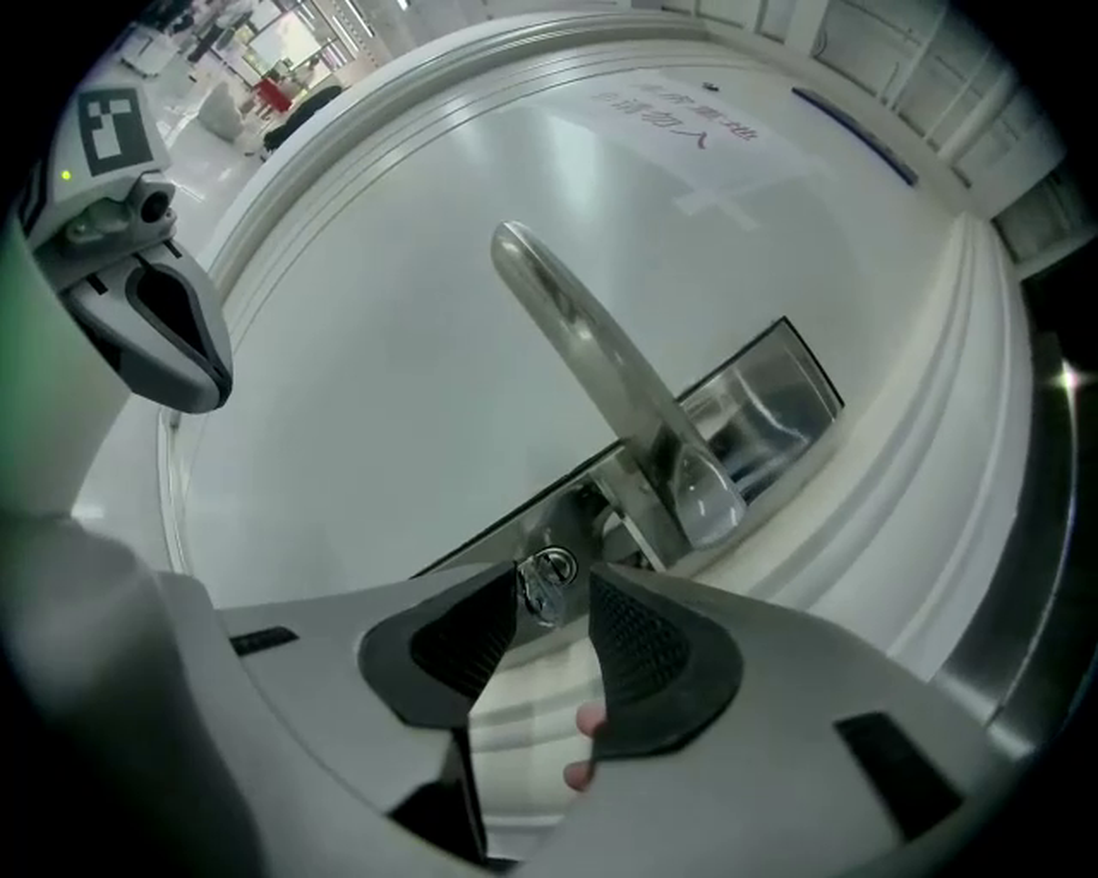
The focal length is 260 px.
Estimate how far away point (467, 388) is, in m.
0.155
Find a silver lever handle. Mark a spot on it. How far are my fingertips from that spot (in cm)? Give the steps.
Where the fingertips would meet: at (536, 558), depth ≈ 10.7 cm
Silver lever handle: at (639, 407), depth ≈ 7.0 cm
Ahead = object depth − fingertip depth = 7.0 − 10.7 = -3.7 cm
Right of the fingertips ≈ 3.2 cm
Down from the fingertips ≈ -6.2 cm
Distance = √(ahead² + right² + down²) = √((-3.7)² + 3.2² + (-6.2)²) = 7.9 cm
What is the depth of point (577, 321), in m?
0.075
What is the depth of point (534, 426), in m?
0.145
